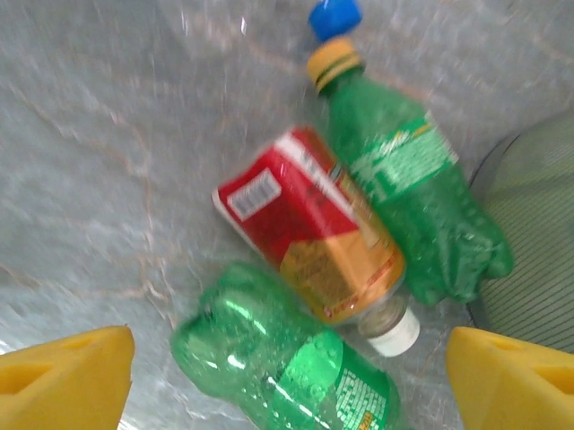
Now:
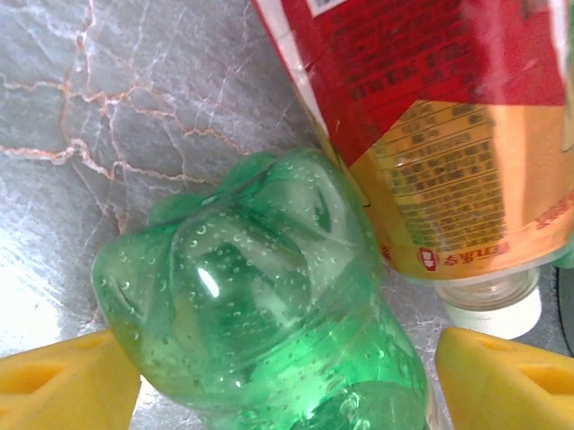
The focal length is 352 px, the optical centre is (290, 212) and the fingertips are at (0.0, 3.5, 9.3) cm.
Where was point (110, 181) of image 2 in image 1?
[165, 300]
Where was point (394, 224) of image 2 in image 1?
[306, 296]
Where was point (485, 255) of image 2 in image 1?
[350, 304]
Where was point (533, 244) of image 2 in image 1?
[370, 293]
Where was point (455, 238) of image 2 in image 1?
[333, 298]
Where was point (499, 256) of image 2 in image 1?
[356, 303]
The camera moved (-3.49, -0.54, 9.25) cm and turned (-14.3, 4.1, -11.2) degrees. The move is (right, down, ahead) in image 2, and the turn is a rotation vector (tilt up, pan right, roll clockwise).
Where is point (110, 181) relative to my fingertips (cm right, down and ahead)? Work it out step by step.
Same point in image 1: (165, 300)
Lens distortion: small
Without the rotation = (165, 300) rotated by (14.3, -4.1, 11.2) degrees = (133, 184)
Disparity in x = 133 - 110 = 23 px
Pixels from centre = 133 - 290 = -157 px
Depth = (focal length * move right - pixels from centre * move ahead) / disparity = (352 * (-3.49) - (-157) * 9.25) / 23 = (-1228.48 - (-1452.25)) / 23 = 223.77 / 23 = 9.7 cm
Right of the camera = (x - centre x) * depth / focal length = (110 - 290) * 9.7 / 352 = -5.0 cm
Down from the camera = (y - centre y) * depth / focal length = (181 - 212) * 9.7 / 352 = -0.9 cm
Offset = (right, down, depth) - fingertips = (-5.0, -0.9, 9.7) - (0.0, 3.5, 9.3) = (-5.0, -4.4, 0.4) cm
Between the fingers? no
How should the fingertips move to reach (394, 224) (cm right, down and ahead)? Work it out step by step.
Same point in image 1: (306, 296)
Lens distortion: small
Without the rotation = (306, 296) rotated by (14.3, -4.1, 11.2) degrees = (273, 206)
Disparity in x = 273 - 394 = -121 px
Pixels from centre = 273 - 290 = -17 px
Depth = (focal length * move right - pixels from centre * move ahead) / disparity = (352 * (-3.49) - (-17) * 9.25) / (-121) = (-1228.48 - (-157.25)) / (-121) = -1071.23 / (-121) = 8.9 cm
Right of the camera = (x - centre x) * depth / focal length = (394 - 290) * 8.9 / 352 = 2.6 cm
Down from the camera = (y - centre y) * depth / focal length = (224 - 212) * 8.9 / 352 = 0.3 cm
Offset = (right, down, depth) - fingertips = (2.6, 0.3, 8.9) - (0.0, 3.5, 9.3) = (2.6, -3.2, -0.4) cm
Between the fingers? no
